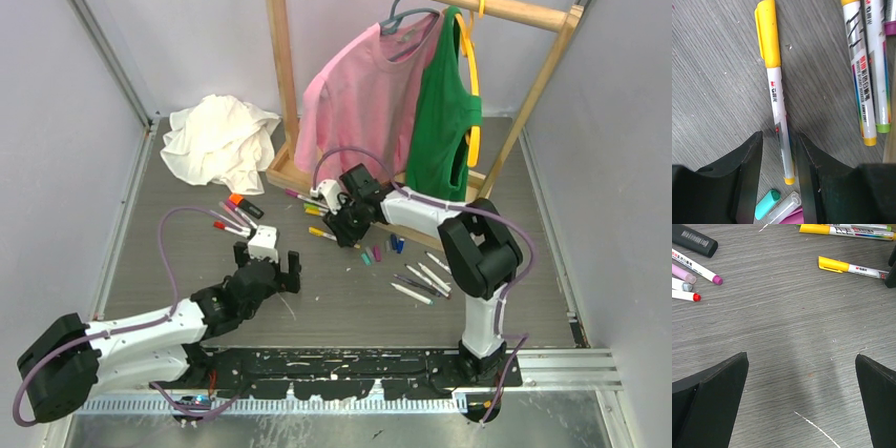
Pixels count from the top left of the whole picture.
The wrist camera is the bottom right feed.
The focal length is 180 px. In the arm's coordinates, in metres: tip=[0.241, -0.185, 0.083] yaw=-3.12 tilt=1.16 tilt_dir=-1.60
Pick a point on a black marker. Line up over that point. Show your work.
Black marker: at (687, 238)
Where the gripper would land: (795, 366)
Gap right in the image ≈ -0.138 m
Gap up in the image ≈ 0.152 m
Image right, in the arm's axes = (cos(yaw), sin(yaw)) = (cos(-3.12), sin(-3.12)) = (-1.000, -0.022)
Image up, in the arm's axes = (-sin(yaw), cos(yaw)) = (0.022, -1.000)
Move = gap right · image right + gap up · image up = -0.138 · (-1.000, -0.022) + 0.152 · (0.022, -1.000) = (0.141, -0.149) m
New position = tip + move = (0.241, -0.185) + (0.141, -0.149) = (0.382, -0.334) m
Length of the move = √(0.141² + (-0.149)²) = 0.205 m
Lined up before moving (within 0.02 m)? 0.205 ≥ 0.02, so no
